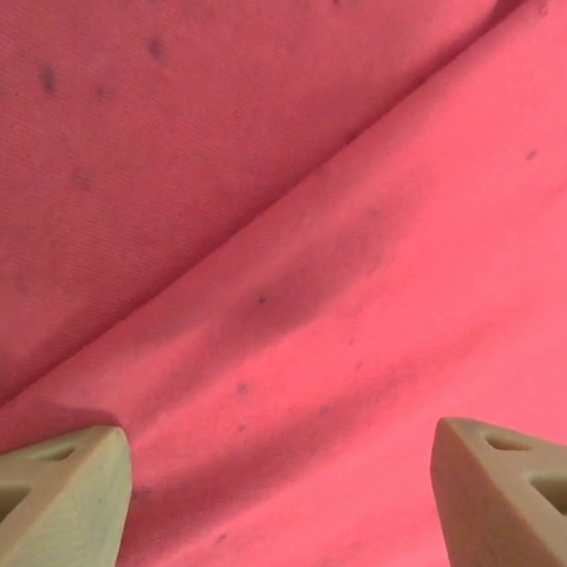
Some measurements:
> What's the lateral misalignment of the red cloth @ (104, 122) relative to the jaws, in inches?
1.0 in to the left.
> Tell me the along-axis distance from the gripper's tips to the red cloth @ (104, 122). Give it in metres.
Approximately 0.008 m.
